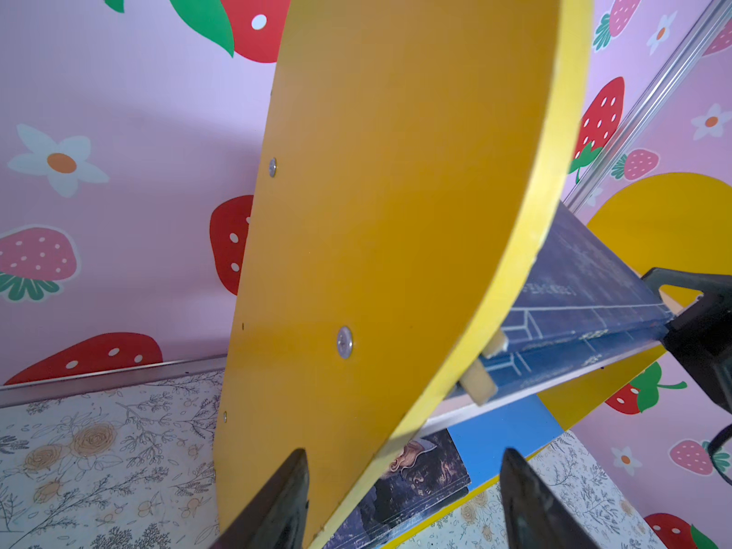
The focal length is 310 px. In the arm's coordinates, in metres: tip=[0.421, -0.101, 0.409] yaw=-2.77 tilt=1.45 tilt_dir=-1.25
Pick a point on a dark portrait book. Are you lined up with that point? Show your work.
Dark portrait book: pixel (424, 481)
Where the gripper would land if lowered straight down: (404, 466)
Gap right in the image ≈ 0.109 m
Gap up in the image ≈ 0.112 m, ignoring height (the point only appears below the landing spot because of the viewpoint)
Image right, in the arm's axes = (cos(yaw), sin(yaw)) = (cos(-2.77), sin(-2.77)) = (-0.932, -0.363)
Image up, in the arm's axes = (-sin(yaw), cos(yaw)) = (0.363, -0.932)
Move = gap right × image right + gap up × image up = 0.109 × (-0.932, -0.363) + 0.112 × (0.363, -0.932) = (-0.061, -0.144) m
New position = tip + move = (0.421, -0.101) + (-0.061, -0.144) = (0.360, -0.245) m
Distance to move = √((-0.061)² + (-0.144)²) = 0.156 m
Lined up (within 0.02 m)? 0.156 ≥ 0.02, so no
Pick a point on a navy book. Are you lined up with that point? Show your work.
Navy book: pixel (585, 298)
Where the gripper would land if lowered straight down: (404, 466)
Gap right in the image ≈ 0.073 m
Gap up in the image ≈ 0.064 m
Image right, in the arm's axes = (cos(yaw), sin(yaw)) = (cos(-2.77), sin(-2.77)) = (-0.932, -0.363)
Image up, in the arm's axes = (-sin(yaw), cos(yaw)) = (0.363, -0.932)
Move = gap right × image right + gap up × image up = 0.073 × (-0.932, -0.363) + 0.064 × (0.363, -0.932) = (-0.045, -0.086) m
New position = tip + move = (0.421, -0.101) + (-0.045, -0.086) = (0.376, -0.187) m
Distance to move = √((-0.045)² + (-0.086)²) = 0.097 m
Lined up (within 0.02 m)? 0.097 ≥ 0.02, so no
